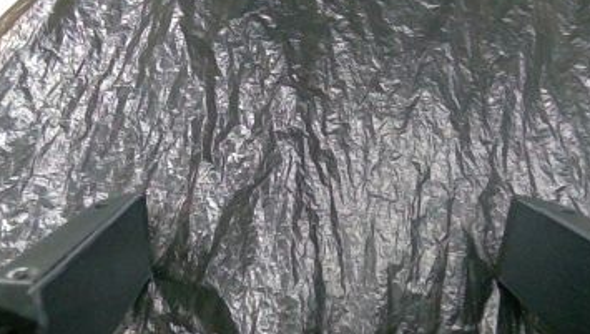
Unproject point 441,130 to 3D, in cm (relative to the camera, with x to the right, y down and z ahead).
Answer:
(4.9, -1.2, 12.3)

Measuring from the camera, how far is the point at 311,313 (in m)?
0.097

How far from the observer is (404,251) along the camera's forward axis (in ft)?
0.345

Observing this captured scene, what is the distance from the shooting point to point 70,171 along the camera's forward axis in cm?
11.0

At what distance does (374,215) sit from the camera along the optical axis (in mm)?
109

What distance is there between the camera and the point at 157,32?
0.443ft

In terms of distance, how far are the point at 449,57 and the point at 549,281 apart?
9.2 centimetres

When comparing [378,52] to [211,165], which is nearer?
[211,165]

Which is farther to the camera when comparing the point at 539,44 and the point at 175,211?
the point at 539,44

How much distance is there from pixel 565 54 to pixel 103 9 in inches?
6.99

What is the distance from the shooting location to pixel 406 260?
0.341 ft

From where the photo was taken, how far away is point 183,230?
103mm

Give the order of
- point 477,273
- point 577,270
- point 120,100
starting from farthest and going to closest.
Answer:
point 120,100 > point 477,273 > point 577,270

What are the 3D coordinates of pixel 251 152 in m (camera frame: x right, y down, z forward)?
(-0.014, -0.005, 0.116)

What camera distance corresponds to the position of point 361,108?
12.7 cm

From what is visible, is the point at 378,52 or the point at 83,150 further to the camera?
the point at 378,52

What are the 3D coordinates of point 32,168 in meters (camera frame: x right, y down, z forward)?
(-0.082, 0.000, 0.110)

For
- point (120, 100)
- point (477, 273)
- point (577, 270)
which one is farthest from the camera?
point (120, 100)

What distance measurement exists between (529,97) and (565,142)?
0.020 meters

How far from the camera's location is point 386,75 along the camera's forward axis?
5.31 inches

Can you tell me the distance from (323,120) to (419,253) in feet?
0.173

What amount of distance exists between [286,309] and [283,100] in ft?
0.225

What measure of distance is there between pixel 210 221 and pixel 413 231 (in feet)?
0.198
